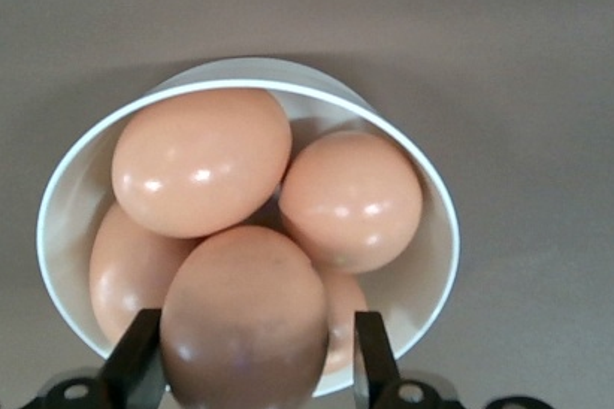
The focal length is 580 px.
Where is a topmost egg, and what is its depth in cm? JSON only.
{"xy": [200, 157], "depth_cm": 14.7}
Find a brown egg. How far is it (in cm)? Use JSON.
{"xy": [244, 326], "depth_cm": 13.2}
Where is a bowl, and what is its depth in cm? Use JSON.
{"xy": [410, 288], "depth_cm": 18.2}
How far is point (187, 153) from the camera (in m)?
0.147
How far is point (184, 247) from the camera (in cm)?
16.8
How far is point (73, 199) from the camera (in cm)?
17.0
